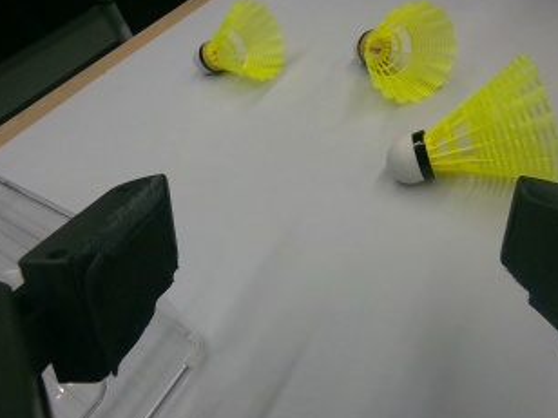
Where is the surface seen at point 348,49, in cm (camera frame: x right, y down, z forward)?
(6.3, -14.2, 34.7)

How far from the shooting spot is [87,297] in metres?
0.068

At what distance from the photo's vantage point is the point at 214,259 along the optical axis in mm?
223

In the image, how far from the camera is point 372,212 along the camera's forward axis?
21.4 centimetres

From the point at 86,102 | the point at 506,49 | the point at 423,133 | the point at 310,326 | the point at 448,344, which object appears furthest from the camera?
the point at 86,102

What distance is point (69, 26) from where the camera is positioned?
168.6cm

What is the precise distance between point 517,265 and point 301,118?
223mm

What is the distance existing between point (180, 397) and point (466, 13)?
370 mm

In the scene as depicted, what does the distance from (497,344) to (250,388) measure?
103 mm

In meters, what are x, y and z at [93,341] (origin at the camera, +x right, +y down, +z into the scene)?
(-0.032, 0.023, 0.070)

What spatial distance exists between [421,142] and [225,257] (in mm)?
123

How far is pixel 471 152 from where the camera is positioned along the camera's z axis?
0.650 feet

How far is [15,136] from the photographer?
431 mm

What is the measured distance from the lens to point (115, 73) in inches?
17.42

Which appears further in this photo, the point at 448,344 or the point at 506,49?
the point at 506,49

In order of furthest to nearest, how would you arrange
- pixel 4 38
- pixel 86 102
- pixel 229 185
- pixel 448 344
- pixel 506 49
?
pixel 4 38 → pixel 86 102 → pixel 506 49 → pixel 229 185 → pixel 448 344

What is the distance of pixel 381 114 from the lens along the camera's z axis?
270 millimetres

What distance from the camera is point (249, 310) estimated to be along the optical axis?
0.194 meters

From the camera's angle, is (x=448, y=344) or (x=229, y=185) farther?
(x=229, y=185)

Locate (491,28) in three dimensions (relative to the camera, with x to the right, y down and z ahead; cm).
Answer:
(17.6, -15.0, 31.0)

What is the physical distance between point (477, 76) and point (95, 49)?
1879mm

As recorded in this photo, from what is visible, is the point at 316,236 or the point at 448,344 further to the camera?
the point at 316,236

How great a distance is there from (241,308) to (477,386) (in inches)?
4.30
